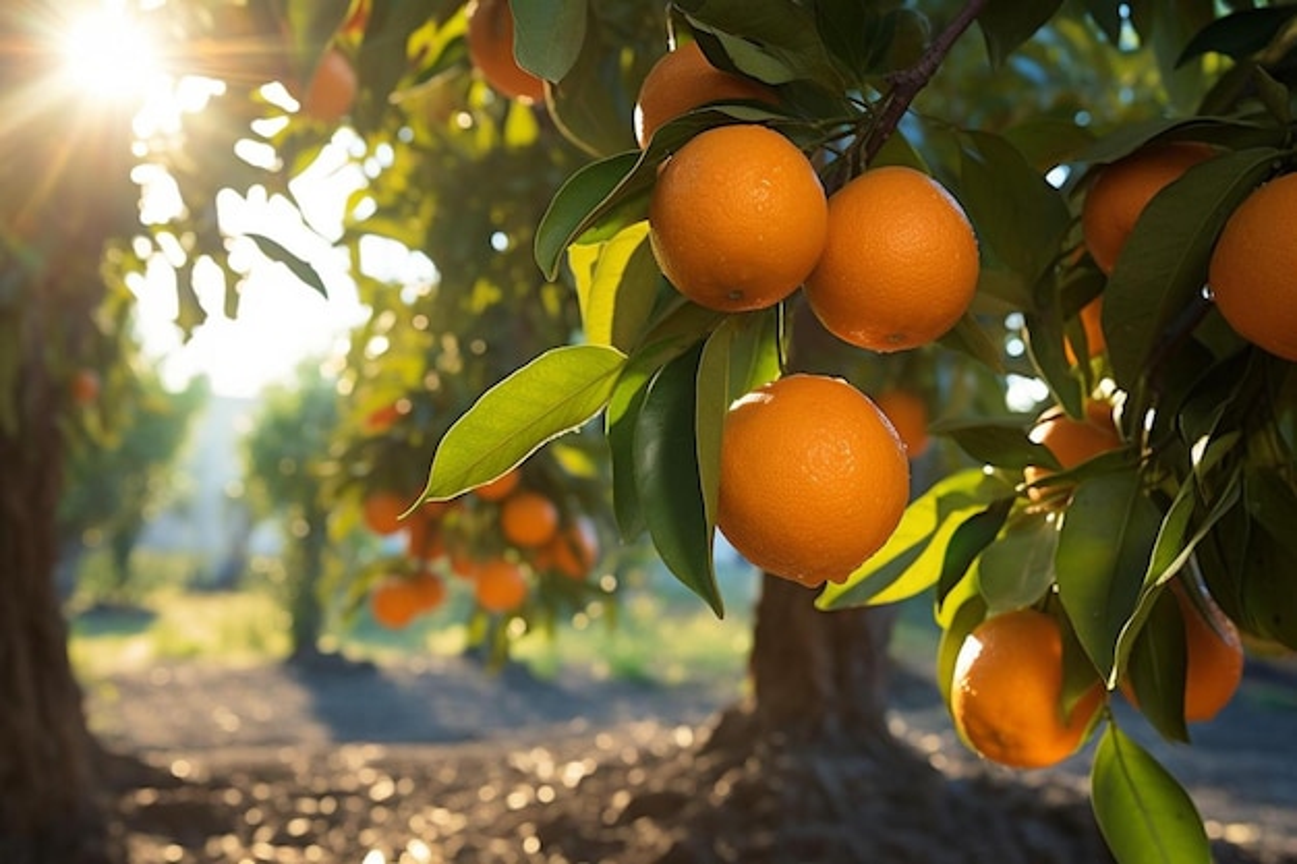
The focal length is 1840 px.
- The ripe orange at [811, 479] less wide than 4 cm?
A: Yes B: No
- B
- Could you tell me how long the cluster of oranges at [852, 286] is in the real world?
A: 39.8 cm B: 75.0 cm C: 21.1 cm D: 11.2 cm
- C
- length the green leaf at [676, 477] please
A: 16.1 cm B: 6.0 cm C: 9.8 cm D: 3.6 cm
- C
